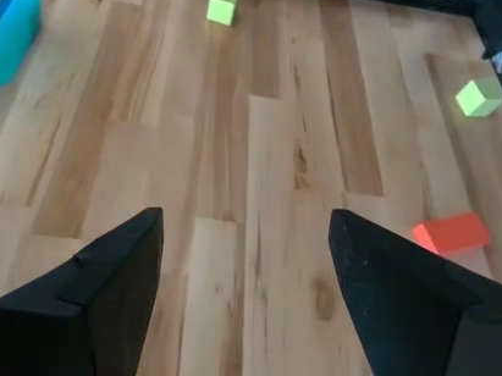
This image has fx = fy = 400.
Q1. How far apart sideways are the gripper tips and the yellow-green block seen at 479,97, and in what direction? (in m) Round it.
A1. right by 0.28

Q2. How far is it, along the gripper's heading, from the fingertips to the yellow-green block seen at 479,97? (in m) Round it. Digits only.
A2. 0.34

